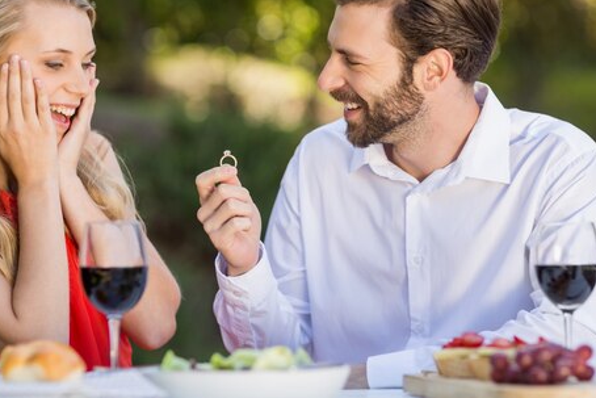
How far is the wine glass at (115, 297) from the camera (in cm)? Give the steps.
Edge pixels: (97, 222), (116, 367)
Actual size ≈ 26.1 cm
Apparent size = √((116 - 97)² + (367 - 222)²) = 146 px
Focal length ≈ 1360 px
Depth = focal length × actual size / apparent size = 1360 × 26.1 / 146 = 243.1 cm
